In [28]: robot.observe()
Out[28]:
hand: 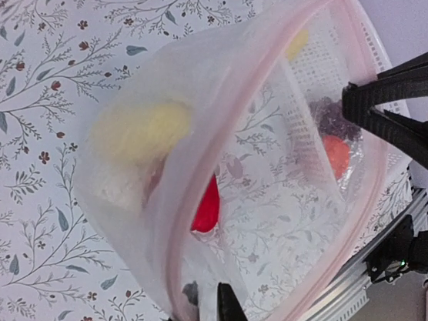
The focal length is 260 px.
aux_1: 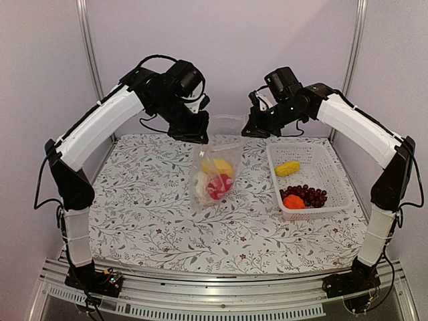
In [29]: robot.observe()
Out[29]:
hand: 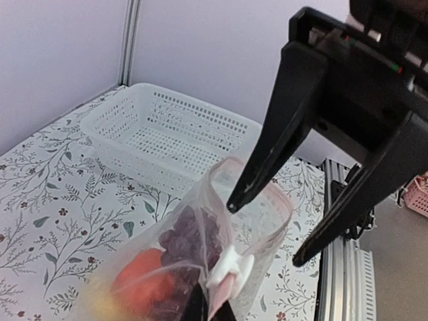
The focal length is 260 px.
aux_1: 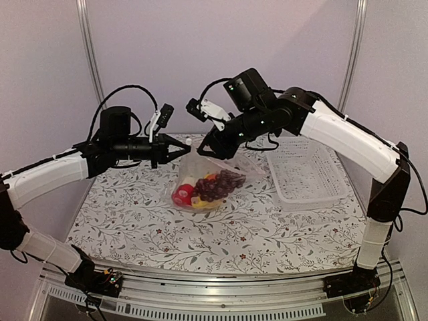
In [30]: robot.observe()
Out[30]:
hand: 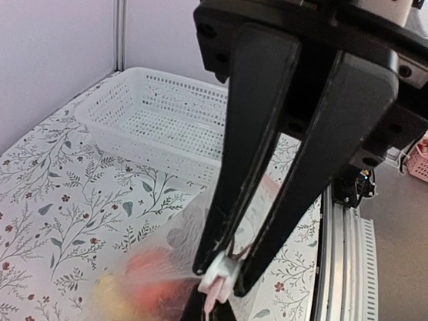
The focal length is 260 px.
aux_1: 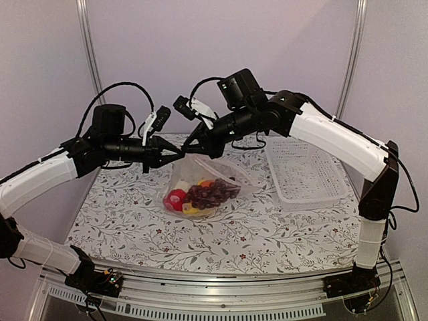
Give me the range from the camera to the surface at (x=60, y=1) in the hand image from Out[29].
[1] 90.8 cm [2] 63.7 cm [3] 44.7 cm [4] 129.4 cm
3
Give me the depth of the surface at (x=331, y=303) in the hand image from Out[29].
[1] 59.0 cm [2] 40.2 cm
2
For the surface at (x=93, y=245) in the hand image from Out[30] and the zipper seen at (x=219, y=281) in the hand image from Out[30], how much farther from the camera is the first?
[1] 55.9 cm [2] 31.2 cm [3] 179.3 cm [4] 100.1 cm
2
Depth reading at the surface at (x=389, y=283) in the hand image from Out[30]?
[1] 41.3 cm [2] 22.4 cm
1
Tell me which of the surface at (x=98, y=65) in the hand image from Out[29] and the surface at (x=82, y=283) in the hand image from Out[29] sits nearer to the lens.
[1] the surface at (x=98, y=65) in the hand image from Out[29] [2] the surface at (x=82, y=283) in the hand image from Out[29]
2
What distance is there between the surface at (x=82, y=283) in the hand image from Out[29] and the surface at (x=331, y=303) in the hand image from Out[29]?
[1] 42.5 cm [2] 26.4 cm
1
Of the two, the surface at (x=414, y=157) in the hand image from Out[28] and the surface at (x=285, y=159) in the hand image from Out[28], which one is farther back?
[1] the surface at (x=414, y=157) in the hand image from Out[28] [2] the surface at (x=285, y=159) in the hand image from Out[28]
2
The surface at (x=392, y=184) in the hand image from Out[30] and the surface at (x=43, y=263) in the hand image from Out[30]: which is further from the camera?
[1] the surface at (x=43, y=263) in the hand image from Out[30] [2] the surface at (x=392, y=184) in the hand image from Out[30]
2
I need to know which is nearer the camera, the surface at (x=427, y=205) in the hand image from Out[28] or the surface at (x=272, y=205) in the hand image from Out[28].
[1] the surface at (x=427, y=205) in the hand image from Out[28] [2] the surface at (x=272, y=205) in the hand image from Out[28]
2
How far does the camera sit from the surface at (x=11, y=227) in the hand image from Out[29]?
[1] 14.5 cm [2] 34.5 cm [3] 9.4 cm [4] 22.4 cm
2
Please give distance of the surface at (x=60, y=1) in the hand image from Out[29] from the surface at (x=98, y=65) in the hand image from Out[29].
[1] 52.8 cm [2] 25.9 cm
2
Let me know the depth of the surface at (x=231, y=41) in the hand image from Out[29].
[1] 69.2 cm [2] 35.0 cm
1
